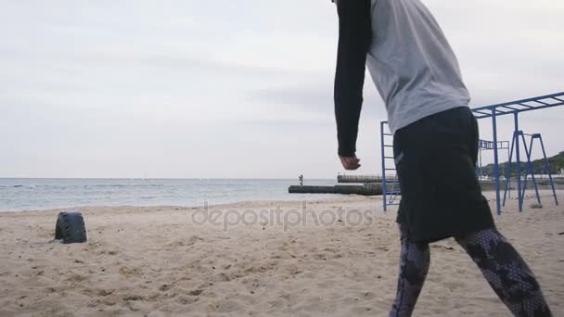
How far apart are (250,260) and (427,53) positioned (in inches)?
127

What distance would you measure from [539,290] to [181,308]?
2220 millimetres

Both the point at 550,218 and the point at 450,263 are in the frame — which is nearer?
the point at 450,263

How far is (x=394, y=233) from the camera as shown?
5.77m

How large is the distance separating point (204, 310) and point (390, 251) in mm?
2409

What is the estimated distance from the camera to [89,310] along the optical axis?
8.79 feet

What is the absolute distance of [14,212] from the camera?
13039 mm

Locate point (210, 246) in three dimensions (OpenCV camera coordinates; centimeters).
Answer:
(-87, 106, 491)

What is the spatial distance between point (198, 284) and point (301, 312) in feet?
3.57

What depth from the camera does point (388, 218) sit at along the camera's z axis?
8.12 meters

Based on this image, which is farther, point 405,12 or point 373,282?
point 373,282

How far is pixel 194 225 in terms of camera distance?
288 inches

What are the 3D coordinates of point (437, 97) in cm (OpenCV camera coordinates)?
(46, -18, 120)

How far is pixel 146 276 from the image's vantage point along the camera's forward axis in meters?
3.55

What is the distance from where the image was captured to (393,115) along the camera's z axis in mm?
1274

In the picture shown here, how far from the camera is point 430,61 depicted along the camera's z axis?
126cm

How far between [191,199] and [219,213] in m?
14.6

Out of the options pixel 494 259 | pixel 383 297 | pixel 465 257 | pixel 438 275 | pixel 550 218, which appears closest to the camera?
pixel 494 259

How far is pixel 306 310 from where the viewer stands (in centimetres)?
260

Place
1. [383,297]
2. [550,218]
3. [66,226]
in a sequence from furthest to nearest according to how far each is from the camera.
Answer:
[550,218]
[66,226]
[383,297]

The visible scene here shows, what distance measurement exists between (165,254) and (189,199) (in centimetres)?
2058

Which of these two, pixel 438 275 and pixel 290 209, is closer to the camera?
pixel 438 275

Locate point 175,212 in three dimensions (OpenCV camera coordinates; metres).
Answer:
(-2.98, 1.52, 11.36)
